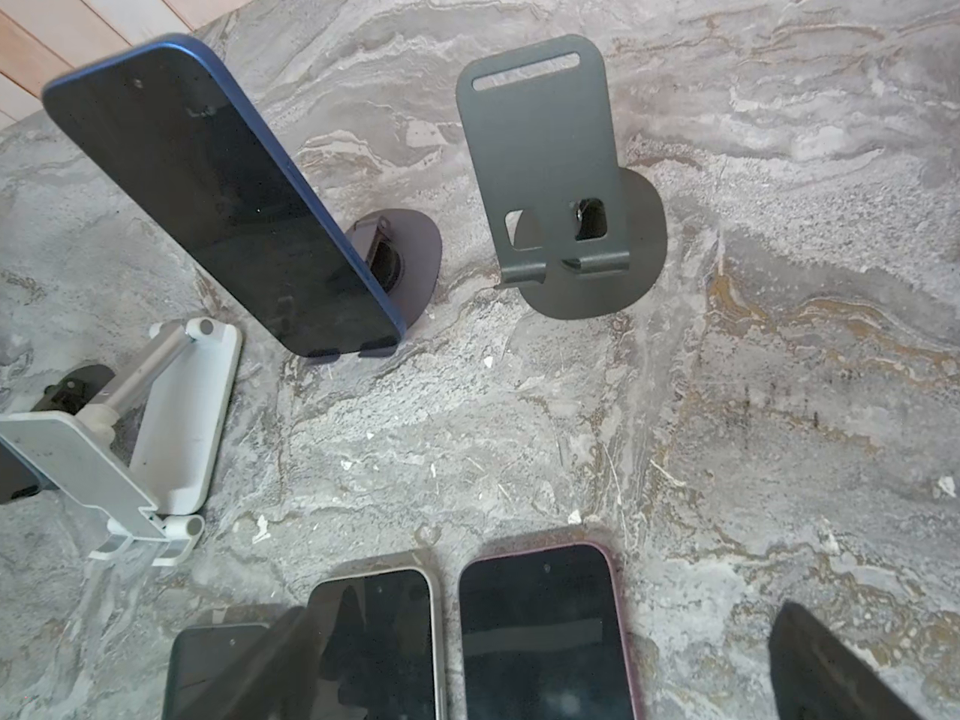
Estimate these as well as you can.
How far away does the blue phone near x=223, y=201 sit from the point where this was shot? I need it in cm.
20.0 centimeters, roughly.
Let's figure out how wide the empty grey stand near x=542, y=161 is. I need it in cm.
roughly 5.8 centimeters
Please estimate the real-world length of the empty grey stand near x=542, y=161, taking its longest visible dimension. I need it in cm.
Somewhere around 11.8 centimeters.
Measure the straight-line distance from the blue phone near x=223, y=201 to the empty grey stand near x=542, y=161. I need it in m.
I'd say 0.127 meters.
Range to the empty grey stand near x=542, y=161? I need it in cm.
Depth: 19.7 centimeters.
